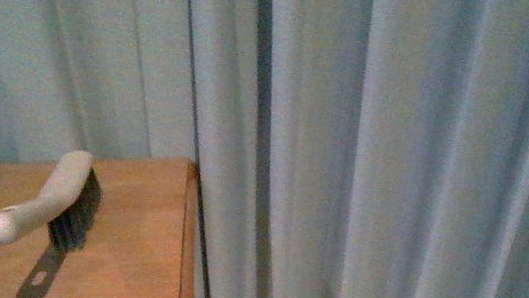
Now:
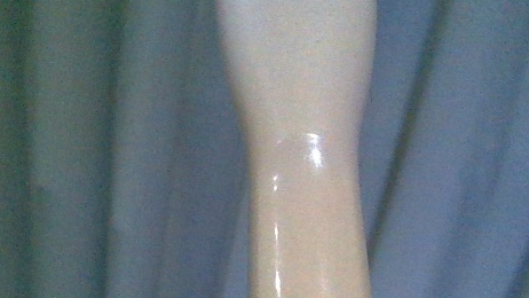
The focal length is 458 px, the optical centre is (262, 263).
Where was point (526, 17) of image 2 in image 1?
out of view
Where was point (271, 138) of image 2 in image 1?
out of view
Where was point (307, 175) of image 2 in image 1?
out of view
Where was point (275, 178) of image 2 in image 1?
out of view
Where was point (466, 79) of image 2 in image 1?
out of view
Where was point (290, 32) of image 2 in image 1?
out of view
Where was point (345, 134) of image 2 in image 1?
out of view
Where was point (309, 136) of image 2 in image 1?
out of view
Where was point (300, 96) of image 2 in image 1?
out of view
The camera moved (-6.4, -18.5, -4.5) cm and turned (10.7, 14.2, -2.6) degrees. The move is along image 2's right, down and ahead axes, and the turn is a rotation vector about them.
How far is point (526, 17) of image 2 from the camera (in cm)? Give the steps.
Match in image 1: out of view, so can't triangulate
Depth by eye ≈ 47.4 cm
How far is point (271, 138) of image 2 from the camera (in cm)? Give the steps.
Match in image 1: out of view, so can't triangulate
Depth by eye ≈ 9.2 cm
